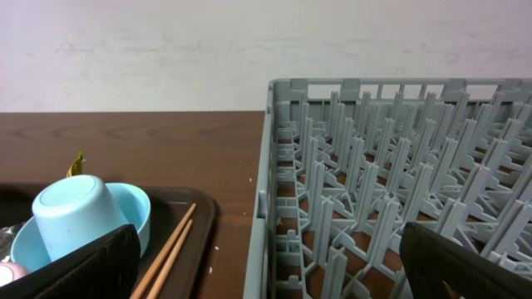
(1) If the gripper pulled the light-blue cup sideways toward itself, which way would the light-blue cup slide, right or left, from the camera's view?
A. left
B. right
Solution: B
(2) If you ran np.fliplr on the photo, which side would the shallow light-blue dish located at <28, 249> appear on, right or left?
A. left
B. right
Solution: B
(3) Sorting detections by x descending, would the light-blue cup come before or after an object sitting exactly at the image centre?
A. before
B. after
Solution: B
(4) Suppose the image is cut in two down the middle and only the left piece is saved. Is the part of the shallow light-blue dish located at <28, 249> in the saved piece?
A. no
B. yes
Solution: B
